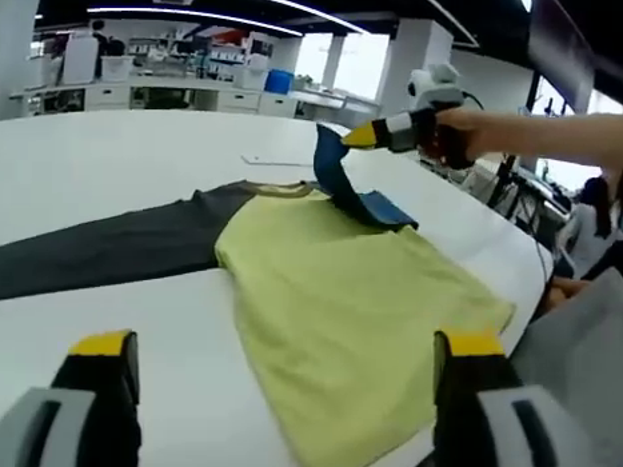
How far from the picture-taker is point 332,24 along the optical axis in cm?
536.5

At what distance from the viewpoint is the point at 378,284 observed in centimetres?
32.7

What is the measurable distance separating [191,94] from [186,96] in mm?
85

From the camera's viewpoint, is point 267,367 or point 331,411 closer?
point 331,411

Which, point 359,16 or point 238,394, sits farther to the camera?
point 359,16

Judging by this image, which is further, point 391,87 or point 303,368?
point 391,87

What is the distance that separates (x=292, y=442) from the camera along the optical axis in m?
0.15

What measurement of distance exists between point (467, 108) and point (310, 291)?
30.7 centimetres

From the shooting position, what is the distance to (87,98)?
1486mm

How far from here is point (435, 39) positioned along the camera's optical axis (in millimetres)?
3480

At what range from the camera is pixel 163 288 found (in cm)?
23.8

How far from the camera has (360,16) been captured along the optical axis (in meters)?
4.40

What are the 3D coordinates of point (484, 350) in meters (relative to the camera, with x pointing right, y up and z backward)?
(0.069, -0.046, -0.088)

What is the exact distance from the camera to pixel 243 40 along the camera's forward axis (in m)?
5.56

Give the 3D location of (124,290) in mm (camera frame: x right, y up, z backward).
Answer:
(-174, -57, -219)

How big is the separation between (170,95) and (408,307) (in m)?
3.45

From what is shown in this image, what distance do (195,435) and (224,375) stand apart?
5.6 centimetres
